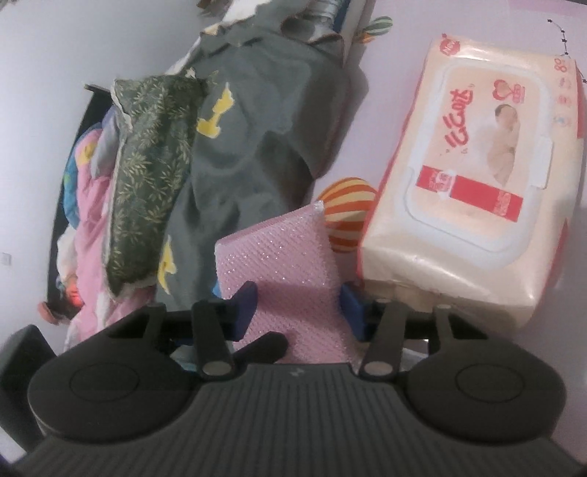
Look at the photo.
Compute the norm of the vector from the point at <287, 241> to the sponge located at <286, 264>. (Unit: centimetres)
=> ~1.2cm
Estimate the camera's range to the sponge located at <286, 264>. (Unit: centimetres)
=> Somewhere near 13.8cm.
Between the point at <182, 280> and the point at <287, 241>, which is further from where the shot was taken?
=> That's the point at <182, 280>.
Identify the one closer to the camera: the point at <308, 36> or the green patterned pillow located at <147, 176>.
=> The point at <308, 36> is nearer the lens.
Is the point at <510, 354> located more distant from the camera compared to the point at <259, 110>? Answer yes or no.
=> No.
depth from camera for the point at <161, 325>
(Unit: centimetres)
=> I'd say 7.1cm.
